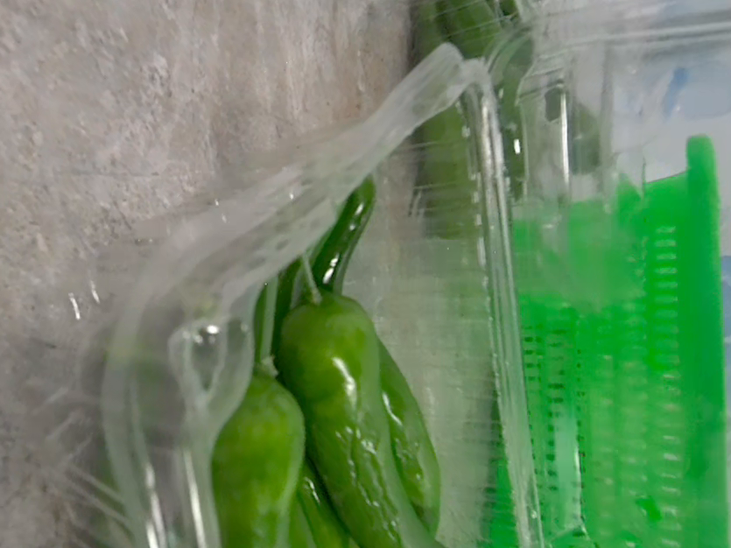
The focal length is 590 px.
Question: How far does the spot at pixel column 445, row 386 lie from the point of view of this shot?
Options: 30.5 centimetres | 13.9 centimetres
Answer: 30.5 centimetres

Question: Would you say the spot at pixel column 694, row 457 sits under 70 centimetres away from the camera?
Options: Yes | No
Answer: Yes

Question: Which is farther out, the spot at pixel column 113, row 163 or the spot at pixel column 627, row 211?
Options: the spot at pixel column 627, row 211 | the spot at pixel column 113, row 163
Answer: the spot at pixel column 627, row 211

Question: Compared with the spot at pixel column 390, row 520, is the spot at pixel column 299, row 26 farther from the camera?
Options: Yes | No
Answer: Yes

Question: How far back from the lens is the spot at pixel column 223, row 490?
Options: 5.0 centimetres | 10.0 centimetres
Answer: 10.0 centimetres

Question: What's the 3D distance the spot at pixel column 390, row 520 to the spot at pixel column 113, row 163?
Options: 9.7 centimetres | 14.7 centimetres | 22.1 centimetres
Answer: 9.7 centimetres

